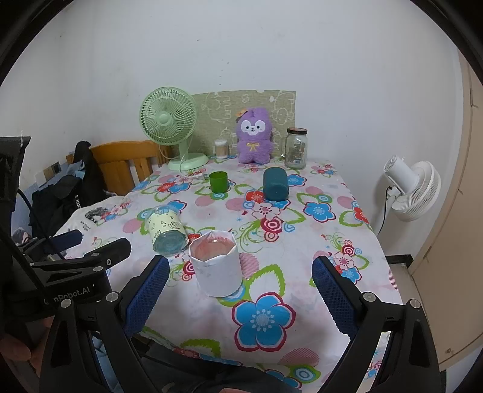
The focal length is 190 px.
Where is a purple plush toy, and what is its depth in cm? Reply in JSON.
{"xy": [254, 126], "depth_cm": 64.6}
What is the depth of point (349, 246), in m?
0.310
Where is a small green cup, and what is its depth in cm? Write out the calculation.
Pixel: (219, 179)
Opposite edges: (210, 183), (228, 181)
Size in the image = sqrt((228 - 210)^2 + (183 - 181)^2) = 18 px
Real size: about 5.0 cm
Distance from the camera = focal length * real size / size in the image = 190 * 5.0 / 18 = 52.8 cm
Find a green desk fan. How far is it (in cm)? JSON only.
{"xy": [168, 109], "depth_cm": 52.3}
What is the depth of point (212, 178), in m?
0.495
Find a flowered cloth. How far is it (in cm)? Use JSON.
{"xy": [275, 325], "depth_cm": 20.5}
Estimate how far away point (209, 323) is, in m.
0.212
